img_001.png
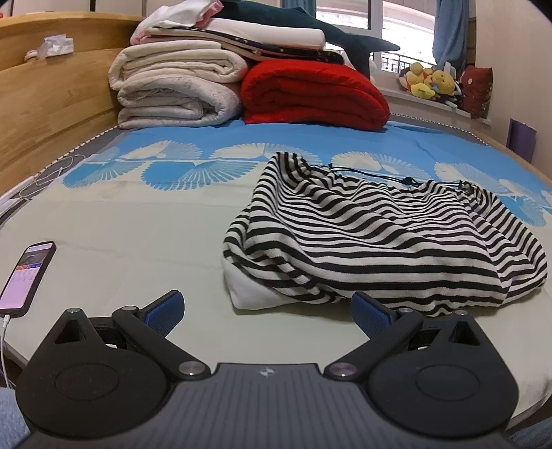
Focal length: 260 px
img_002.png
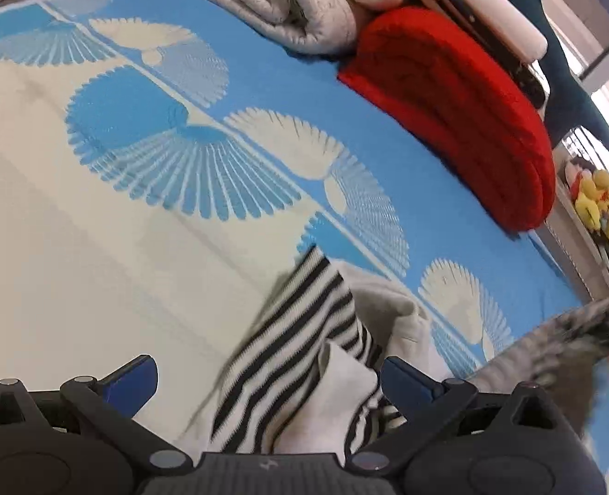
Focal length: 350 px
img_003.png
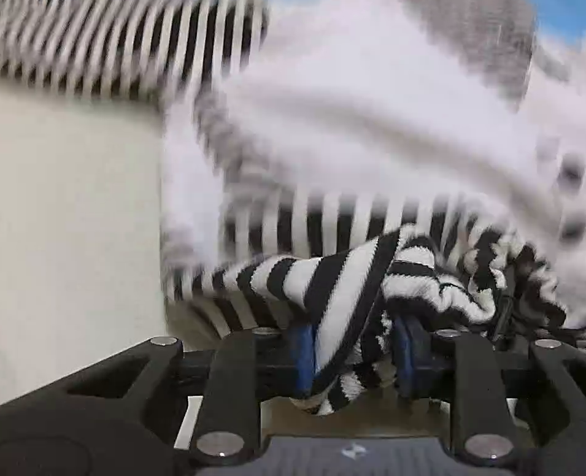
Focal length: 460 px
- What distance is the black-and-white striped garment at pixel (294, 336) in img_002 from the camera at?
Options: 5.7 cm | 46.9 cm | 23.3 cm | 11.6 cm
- 23.3 cm
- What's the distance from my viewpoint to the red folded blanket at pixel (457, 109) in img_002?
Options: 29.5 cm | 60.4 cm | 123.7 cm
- 60.4 cm
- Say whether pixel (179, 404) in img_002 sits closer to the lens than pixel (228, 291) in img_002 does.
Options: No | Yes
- Yes
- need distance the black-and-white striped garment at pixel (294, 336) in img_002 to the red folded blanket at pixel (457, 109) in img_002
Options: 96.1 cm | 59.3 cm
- 59.3 cm
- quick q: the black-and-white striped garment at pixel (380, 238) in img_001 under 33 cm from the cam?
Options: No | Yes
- Yes
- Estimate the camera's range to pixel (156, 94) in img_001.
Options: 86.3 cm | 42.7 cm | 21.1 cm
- 86.3 cm
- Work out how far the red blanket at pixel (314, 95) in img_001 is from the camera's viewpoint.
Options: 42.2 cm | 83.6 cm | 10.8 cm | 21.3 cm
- 83.6 cm
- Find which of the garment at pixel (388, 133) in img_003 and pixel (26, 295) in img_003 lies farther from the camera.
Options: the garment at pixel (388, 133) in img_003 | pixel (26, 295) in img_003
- the garment at pixel (388, 133) in img_003
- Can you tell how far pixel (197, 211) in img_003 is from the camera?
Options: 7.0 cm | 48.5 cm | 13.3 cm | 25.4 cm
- 25.4 cm
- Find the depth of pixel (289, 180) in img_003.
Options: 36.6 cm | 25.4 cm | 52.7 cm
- 25.4 cm
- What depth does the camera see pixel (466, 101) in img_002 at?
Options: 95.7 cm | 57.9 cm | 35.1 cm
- 57.9 cm
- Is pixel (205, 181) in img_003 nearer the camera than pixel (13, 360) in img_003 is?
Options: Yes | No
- No
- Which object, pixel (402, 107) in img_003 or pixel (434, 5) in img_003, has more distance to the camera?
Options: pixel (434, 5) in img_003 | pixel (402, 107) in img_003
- pixel (434, 5) in img_003
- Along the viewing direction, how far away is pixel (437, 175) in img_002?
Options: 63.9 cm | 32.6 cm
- 63.9 cm
